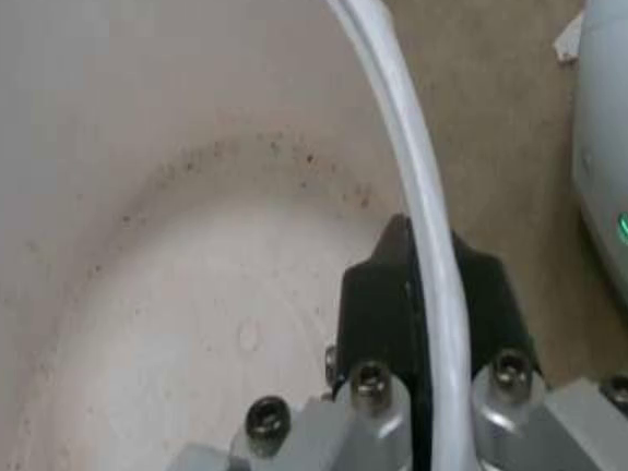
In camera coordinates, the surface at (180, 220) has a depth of 246 mm.
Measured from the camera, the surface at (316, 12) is 177 mm away.
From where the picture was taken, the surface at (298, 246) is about 220 mm away.
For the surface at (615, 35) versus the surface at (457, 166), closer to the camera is the surface at (615, 35).
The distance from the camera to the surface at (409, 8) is 1013 mm.
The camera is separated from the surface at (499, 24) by 915 mm.
